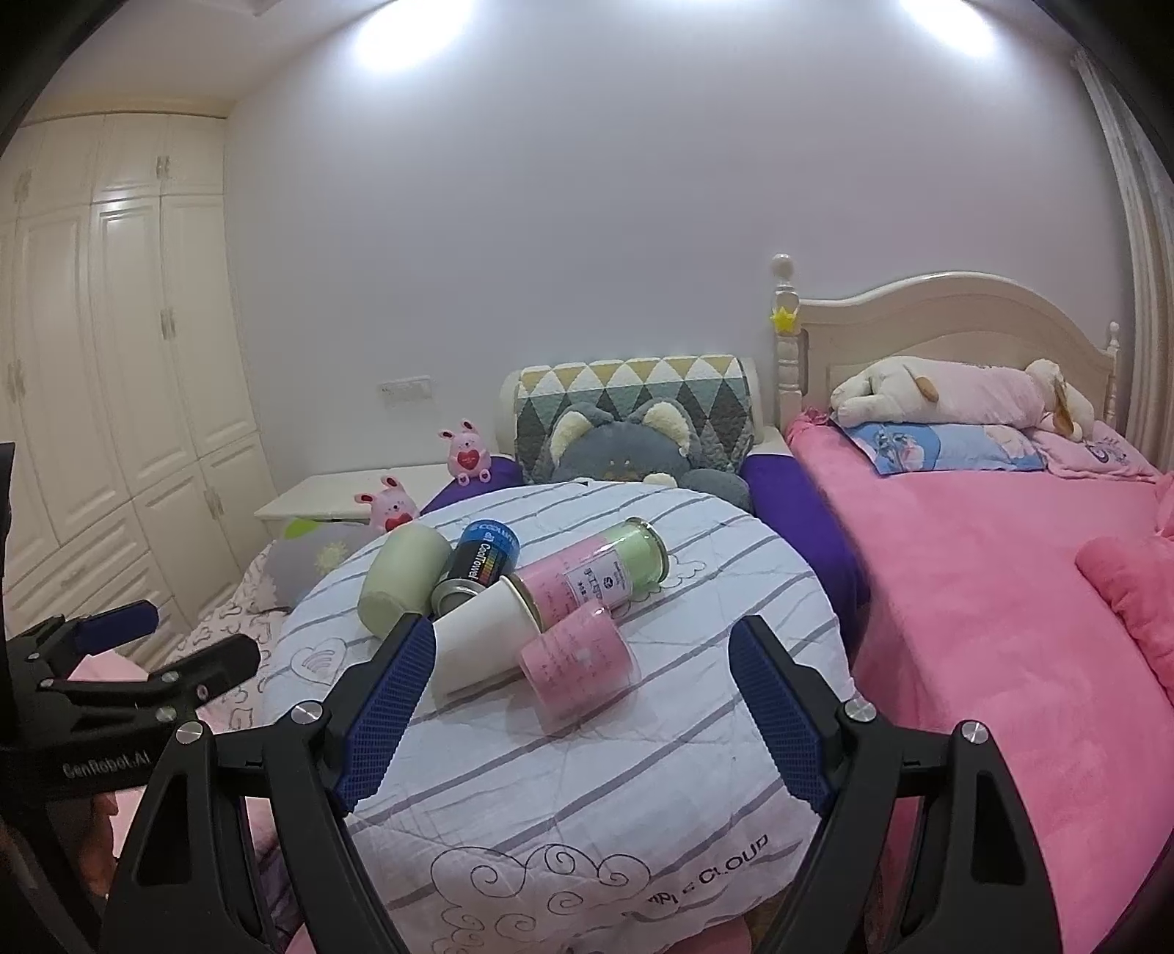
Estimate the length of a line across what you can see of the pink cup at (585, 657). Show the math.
Real size ~ 6.6 cm
Edge pixels: (532, 688), (621, 637)
Apparent size = sqrt((621 - 532)**2 + (688 - 637)**2) = 103 px
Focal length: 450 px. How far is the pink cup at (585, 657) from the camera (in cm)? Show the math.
Distance from the camera = focal length * real size / apparent size = 450 * 6.6 / 103 = 28.8 cm
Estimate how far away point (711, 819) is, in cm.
20.6
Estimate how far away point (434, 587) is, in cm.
37.8
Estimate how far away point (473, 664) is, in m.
0.309
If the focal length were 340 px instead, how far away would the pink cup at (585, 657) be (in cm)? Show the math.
Distance from the camera = focal length * real size / apparent size = 340 * 6.6 / 103 = 21.8 cm
